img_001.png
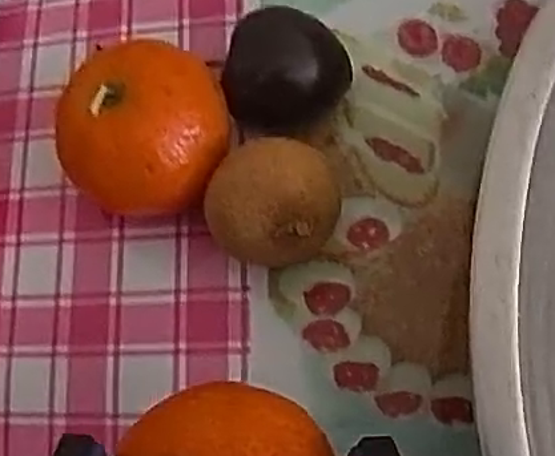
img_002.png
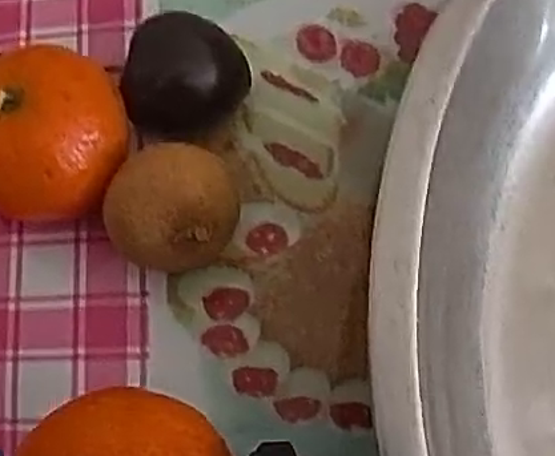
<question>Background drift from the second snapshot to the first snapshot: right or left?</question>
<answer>right</answer>
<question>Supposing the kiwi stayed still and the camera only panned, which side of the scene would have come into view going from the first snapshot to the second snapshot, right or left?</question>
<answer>right</answer>
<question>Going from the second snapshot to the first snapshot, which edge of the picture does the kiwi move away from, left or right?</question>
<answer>left</answer>
